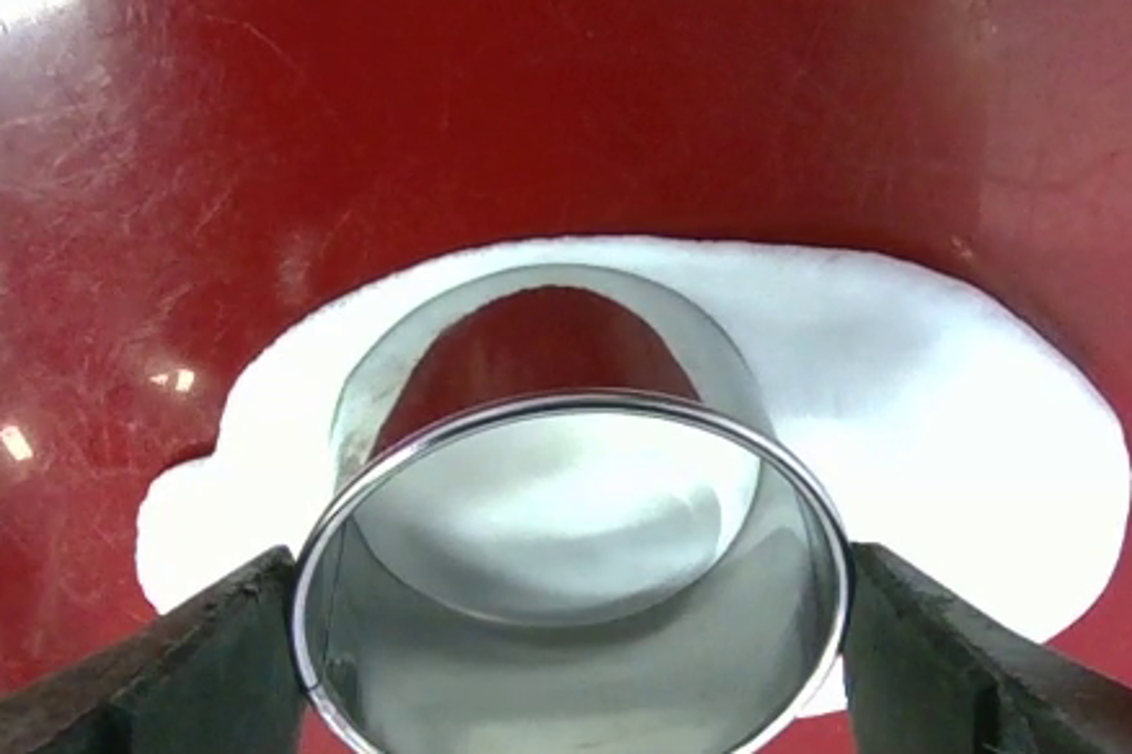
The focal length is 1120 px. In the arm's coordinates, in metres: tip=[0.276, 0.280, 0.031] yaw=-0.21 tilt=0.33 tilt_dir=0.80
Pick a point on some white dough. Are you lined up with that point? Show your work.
White dough: pixel (952, 429)
Going straight down, the gripper lands at: (549, 478)
Gap right in the image ≈ 0.059 m
Gap up in the image ≈ 0.004 m
Image right, in the arm's axes = (cos(yaw), sin(yaw)) = (cos(-0.21), sin(-0.21)) = (0.978, -0.208)
Image up, in the arm's axes = (-sin(yaw), cos(yaw)) = (0.208, 0.978)
Move = gap right × image right + gap up × image up = 0.059 × (0.978, -0.208) + 0.004 × (0.208, 0.978) = (0.059, -0.008) m
Goal = tip + move = (0.276, 0.280) + (0.059, -0.008) = (0.335, 0.272) m
Length of the move = √(0.059² + (-0.008)²) = 0.060 m
Lined up (within 0.02 m)? 0.060 ≥ 0.02, so no
